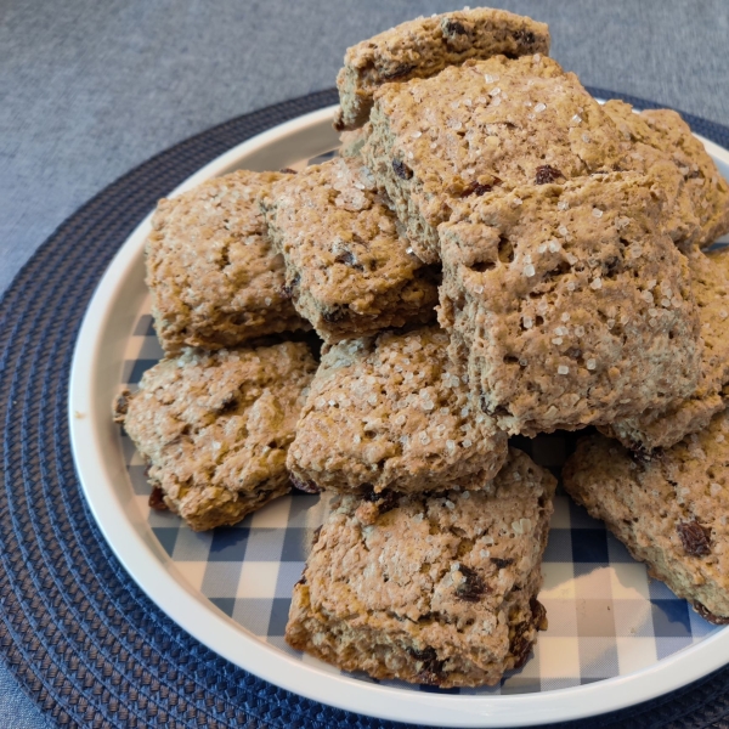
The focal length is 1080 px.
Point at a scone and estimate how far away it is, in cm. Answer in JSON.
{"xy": [429, 583], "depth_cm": 27.6}
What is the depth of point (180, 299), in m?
0.310
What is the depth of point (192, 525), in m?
0.301
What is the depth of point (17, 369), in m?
0.355
